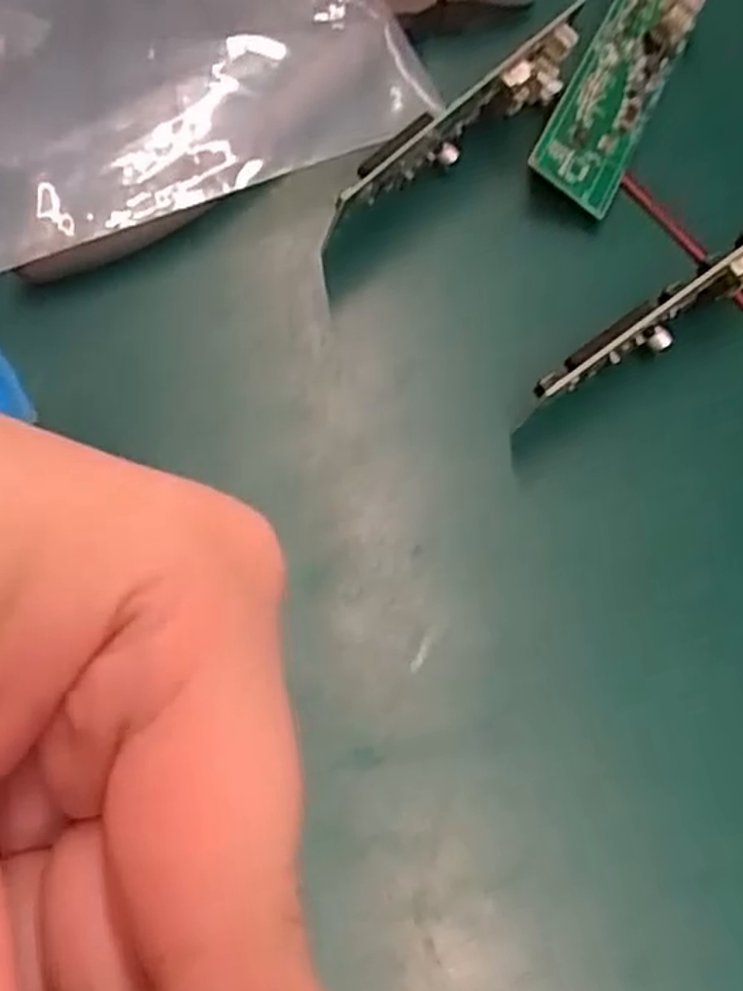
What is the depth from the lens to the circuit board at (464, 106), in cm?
20.7
